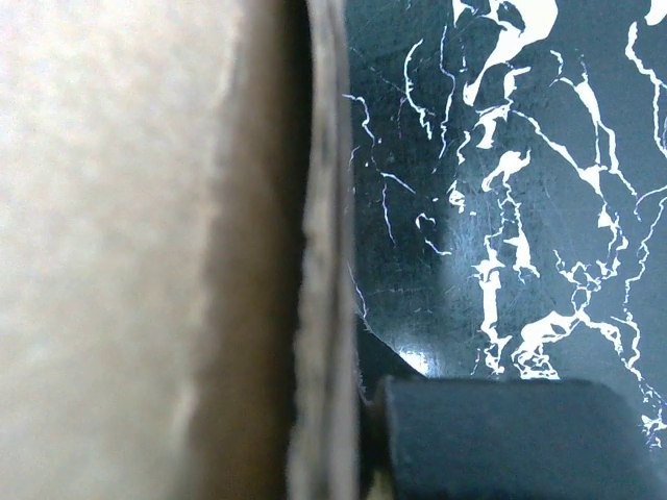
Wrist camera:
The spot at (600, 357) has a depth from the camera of 19 cm.
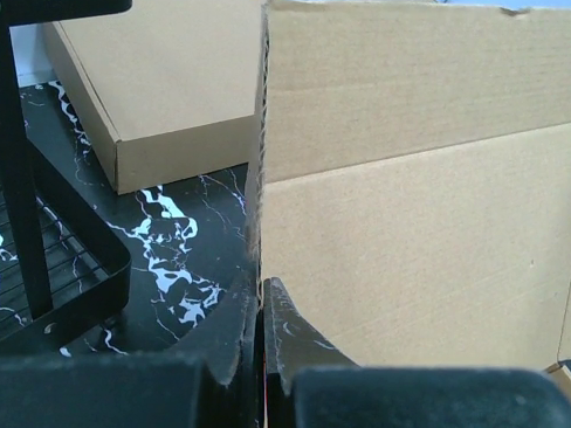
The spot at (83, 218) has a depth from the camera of 31 cm.
